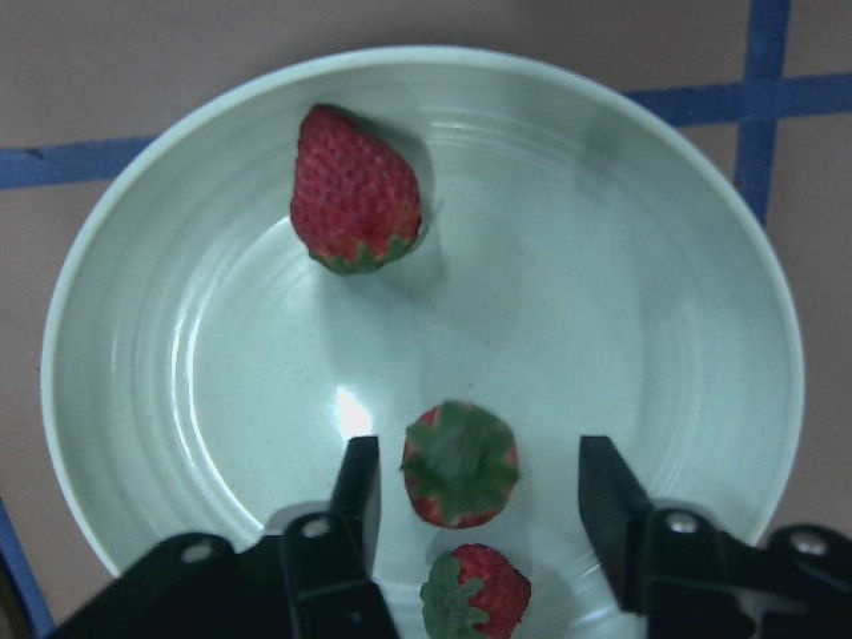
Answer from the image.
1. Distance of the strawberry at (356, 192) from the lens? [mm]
Maybe 139 millimetres.
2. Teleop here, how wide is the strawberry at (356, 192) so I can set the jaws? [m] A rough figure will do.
That'd be about 0.03 metres.
